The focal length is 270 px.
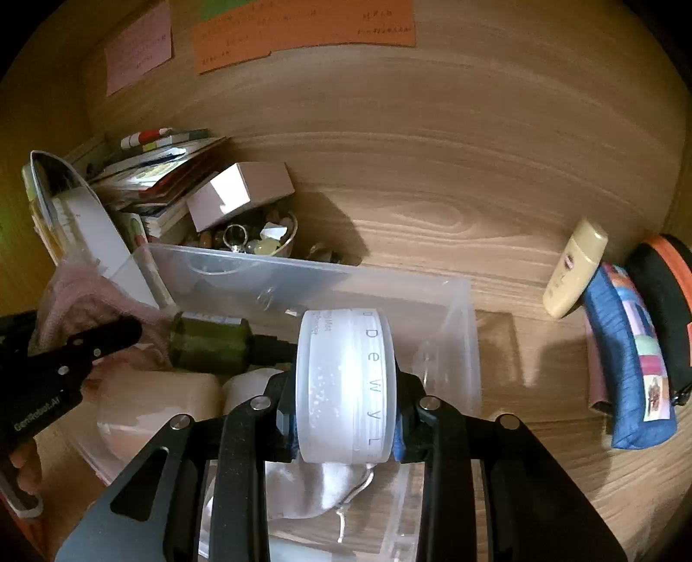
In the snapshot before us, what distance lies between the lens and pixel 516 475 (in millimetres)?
44

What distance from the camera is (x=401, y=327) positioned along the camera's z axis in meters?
0.178

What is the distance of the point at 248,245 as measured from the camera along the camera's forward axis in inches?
8.40

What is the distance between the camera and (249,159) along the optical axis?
0.779ft

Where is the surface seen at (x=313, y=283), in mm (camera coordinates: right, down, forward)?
(-19, -2, 174)

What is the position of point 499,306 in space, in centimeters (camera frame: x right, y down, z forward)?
(15.3, 1.9, 22.7)

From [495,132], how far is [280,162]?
19.6cm

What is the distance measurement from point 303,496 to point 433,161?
247 mm

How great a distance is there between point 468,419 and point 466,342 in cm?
4.7

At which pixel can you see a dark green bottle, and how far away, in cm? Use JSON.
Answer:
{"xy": [212, 343], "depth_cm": 15.2}

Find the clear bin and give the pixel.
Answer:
(302, 276)

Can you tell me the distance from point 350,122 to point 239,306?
0.186 meters

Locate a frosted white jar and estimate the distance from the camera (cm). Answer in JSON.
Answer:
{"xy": [346, 384], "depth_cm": 7.9}

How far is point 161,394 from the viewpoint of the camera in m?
0.104

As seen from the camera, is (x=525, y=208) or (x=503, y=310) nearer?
(x=525, y=208)

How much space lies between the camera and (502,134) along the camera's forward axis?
16.2cm

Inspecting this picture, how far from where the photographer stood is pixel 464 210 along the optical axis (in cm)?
22.0

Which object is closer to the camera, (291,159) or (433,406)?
(433,406)

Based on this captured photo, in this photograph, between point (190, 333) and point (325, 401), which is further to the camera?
point (190, 333)

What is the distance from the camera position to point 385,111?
0.180 metres
